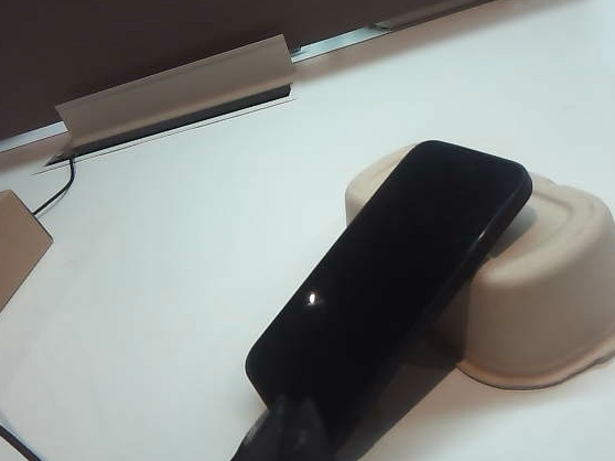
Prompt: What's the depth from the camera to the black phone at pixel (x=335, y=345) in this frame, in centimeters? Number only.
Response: 23.2

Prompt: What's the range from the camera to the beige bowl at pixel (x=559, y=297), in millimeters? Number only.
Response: 218

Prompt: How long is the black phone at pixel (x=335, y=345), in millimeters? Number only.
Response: 149

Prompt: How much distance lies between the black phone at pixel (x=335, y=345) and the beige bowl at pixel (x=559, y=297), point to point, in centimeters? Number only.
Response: 10.1

